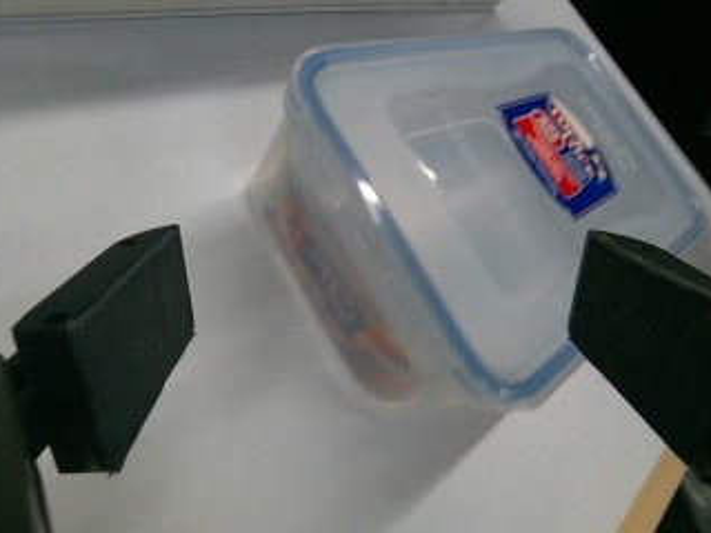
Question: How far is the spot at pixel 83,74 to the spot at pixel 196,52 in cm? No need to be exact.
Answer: 5

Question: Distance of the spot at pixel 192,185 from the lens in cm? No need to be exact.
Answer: 19

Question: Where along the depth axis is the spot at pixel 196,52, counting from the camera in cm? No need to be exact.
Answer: 22

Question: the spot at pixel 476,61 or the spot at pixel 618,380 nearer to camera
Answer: spot at pixel 618,380

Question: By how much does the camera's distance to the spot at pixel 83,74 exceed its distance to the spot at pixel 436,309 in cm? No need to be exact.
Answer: 5

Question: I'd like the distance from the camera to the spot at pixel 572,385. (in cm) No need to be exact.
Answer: 25

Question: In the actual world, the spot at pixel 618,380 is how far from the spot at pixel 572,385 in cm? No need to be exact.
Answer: 17

